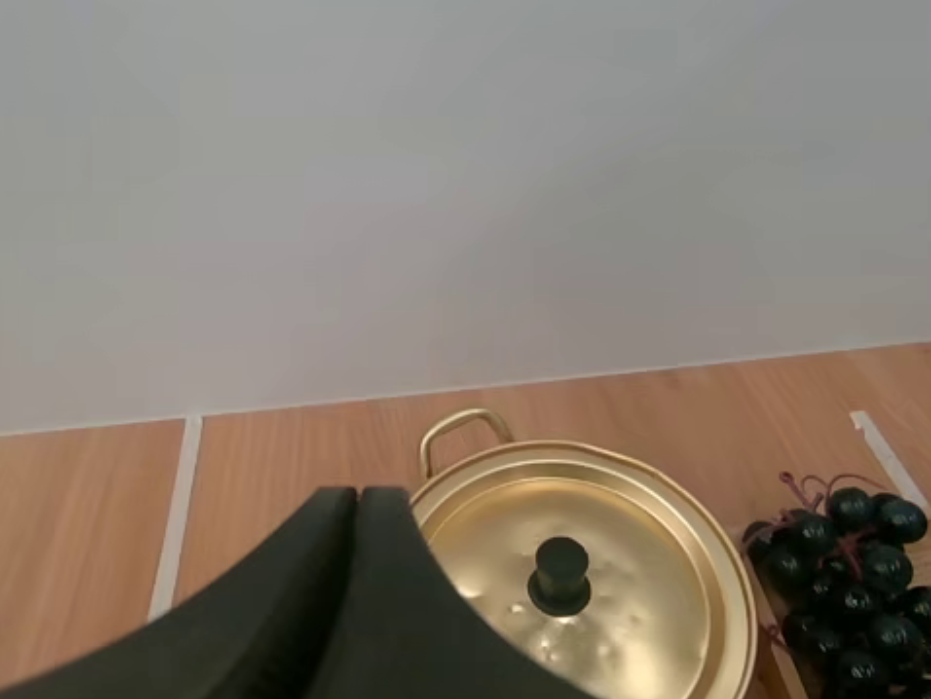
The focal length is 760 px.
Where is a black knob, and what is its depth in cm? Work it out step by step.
Pixel: (559, 588)
Edges: (558, 538), (558, 616)
Size in the image = 616 − 538 = 78 px
True size ≈ 3.4 cm
Depth = focal length × true size ÷ size in the image = 760 × 3.4 ÷ 78 = 33.1 cm
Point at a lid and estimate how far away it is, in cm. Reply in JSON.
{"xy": [587, 557], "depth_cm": 32.5}
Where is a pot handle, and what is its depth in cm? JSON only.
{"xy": [460, 417], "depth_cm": 39.9}
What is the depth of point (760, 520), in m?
0.403
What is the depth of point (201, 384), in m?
0.517
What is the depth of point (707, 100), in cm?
40.4
